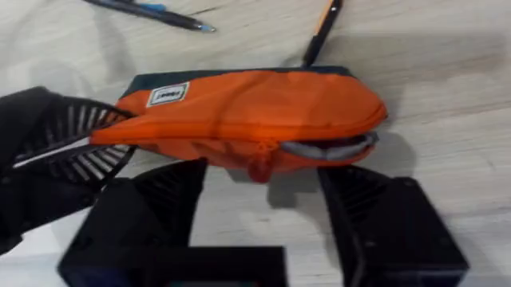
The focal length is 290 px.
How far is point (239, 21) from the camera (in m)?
0.270
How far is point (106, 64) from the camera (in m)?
0.306
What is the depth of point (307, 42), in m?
0.260
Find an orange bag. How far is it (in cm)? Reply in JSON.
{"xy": [268, 120], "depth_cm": 20.7}
